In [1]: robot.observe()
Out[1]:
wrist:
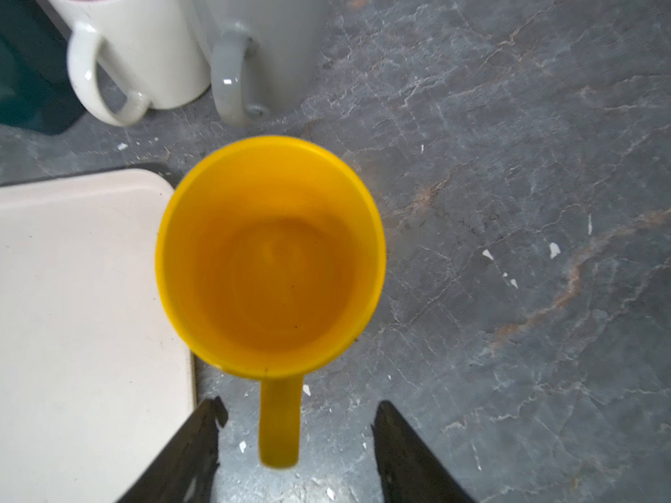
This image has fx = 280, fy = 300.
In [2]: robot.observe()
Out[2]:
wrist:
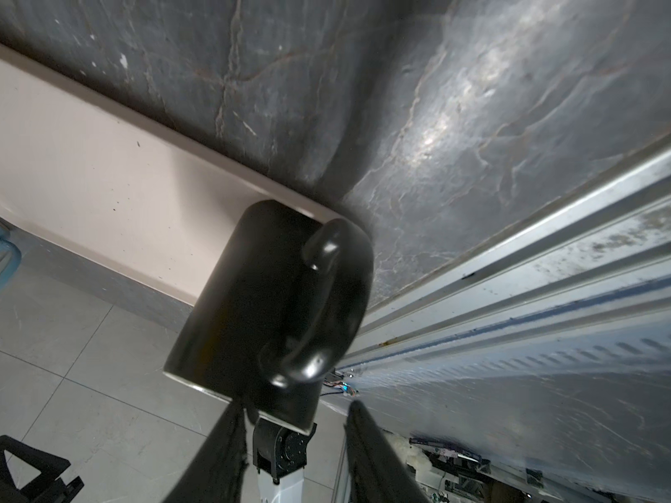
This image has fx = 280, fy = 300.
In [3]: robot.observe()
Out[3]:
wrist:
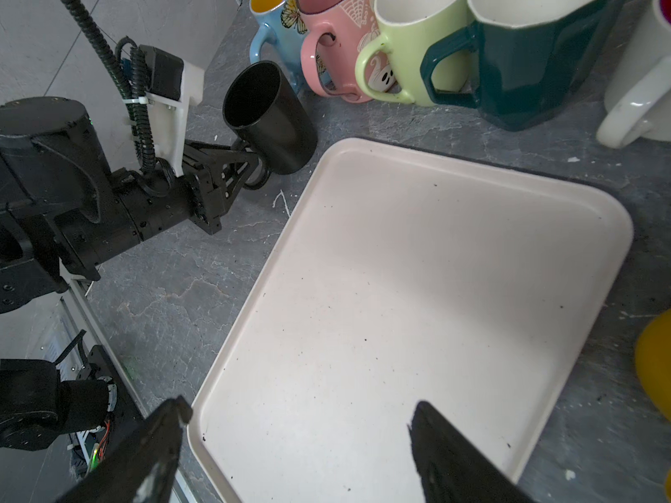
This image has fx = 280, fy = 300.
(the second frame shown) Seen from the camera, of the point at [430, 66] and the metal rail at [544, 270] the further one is the metal rail at [544, 270].
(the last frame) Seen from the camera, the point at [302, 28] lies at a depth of 13 inches.
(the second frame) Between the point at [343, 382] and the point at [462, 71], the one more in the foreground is the point at [462, 71].
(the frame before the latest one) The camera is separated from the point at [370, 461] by 3 inches.
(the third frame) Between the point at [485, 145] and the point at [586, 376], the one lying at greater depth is the point at [485, 145].
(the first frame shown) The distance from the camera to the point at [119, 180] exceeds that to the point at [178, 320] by 4 inches.
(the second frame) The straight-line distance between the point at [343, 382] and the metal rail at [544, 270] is 15 inches.
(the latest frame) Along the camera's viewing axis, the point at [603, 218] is 9 inches out.
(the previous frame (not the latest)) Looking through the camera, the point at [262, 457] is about 17 inches away.
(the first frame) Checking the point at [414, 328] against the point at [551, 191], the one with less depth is the point at [414, 328].
